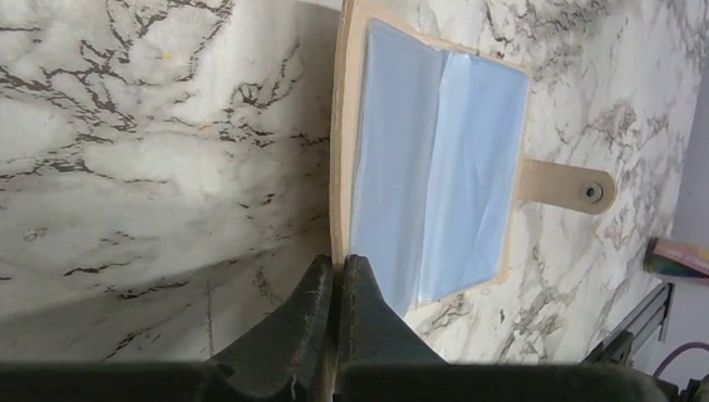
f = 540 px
Is the holder at (x=433, y=173) in excess of 25 cm from the lens? (Y/N) N.
Quick one: depth of the point at (x=664, y=181) (cm)? Approx. 59.2 cm.
does the point at (x=485, y=334) exceed 70 cm in distance from the camera
(Y/N) N.
farther from camera: the point at (x=658, y=84) or the point at (x=438, y=173)? The point at (x=658, y=84).
